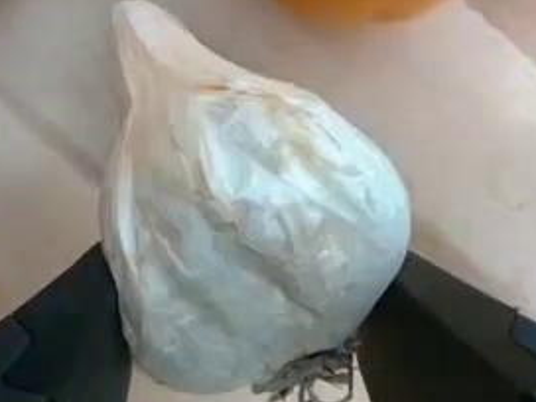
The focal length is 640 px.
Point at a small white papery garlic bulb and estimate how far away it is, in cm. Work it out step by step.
Position in the image: (247, 253)
Edge pixels: (164, 385), (279, 81)
Apparent size = √((279 - 164)² + (385 - 81)²) = 325 px
Real size ≈ 4.3 cm
Depth = focal length × real size / apparent size = 640 × 4.3 / 325 = 8.5 cm
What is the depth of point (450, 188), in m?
0.150
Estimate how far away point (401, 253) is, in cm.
8.5
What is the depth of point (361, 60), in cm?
14.9
